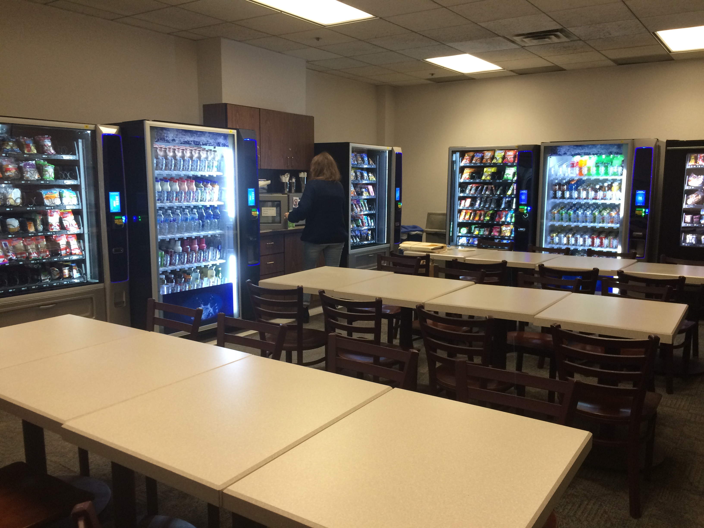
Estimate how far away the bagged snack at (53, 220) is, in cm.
430.9
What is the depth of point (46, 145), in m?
4.176
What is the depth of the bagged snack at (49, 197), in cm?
428.1
